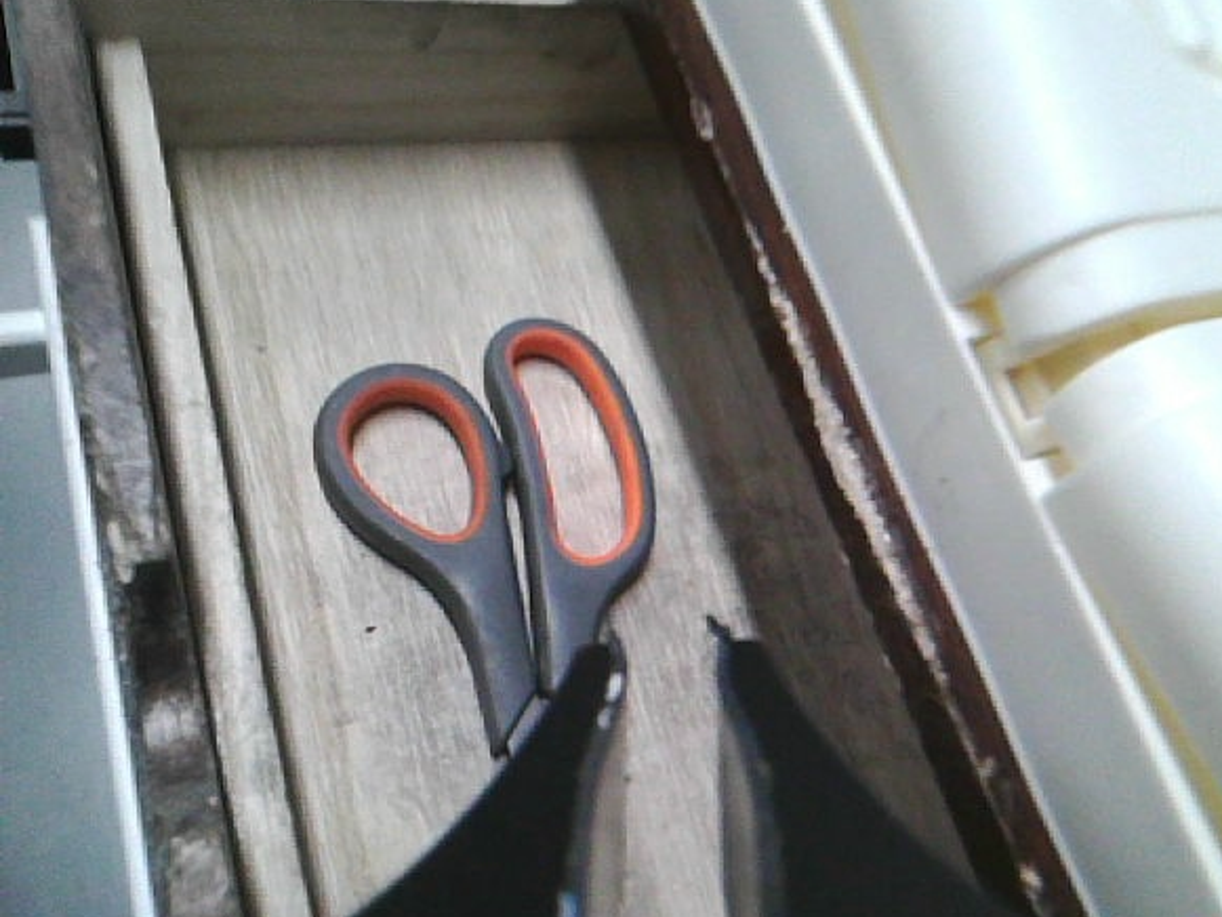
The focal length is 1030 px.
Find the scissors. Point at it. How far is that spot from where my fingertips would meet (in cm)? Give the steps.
Where the fingertips would meet: pixel (687, 716), depth: about 11.7 cm
Scissors: pixel (465, 564), depth: about 23.2 cm
Ahead = object depth - fingertip depth = 23.2 - 11.7 = 11.5 cm
Right of the fingertips: about -4.9 cm
Down from the fingertips: about -0.3 cm
Distance = sqrt(ahead^2 + right^2 + down^2) = sqrt(11.5^2 + (-4.9)^2 + (-0.3)^2) = 12.5 cm
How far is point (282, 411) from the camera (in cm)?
24.1
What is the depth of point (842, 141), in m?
0.177
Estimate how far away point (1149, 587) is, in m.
0.141
